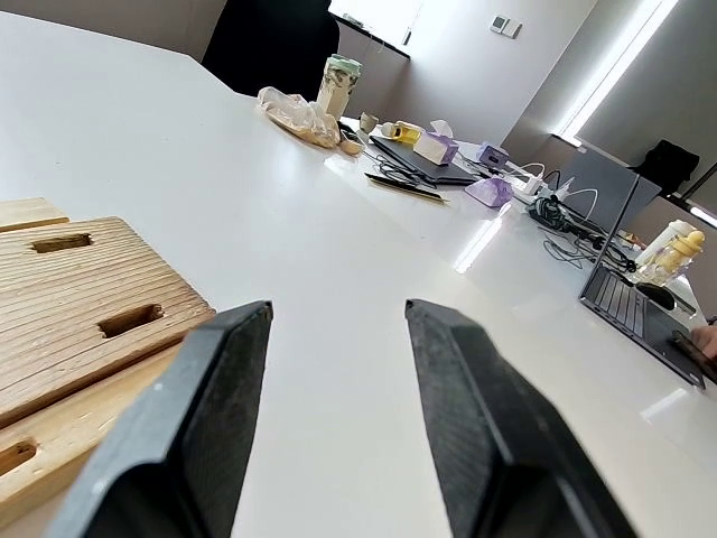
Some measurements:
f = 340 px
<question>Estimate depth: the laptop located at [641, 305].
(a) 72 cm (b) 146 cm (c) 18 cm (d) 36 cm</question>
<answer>a</answer>
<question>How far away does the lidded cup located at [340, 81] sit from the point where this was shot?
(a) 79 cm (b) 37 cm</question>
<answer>a</answer>
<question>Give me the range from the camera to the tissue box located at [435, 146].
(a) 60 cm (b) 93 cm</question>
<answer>b</answer>
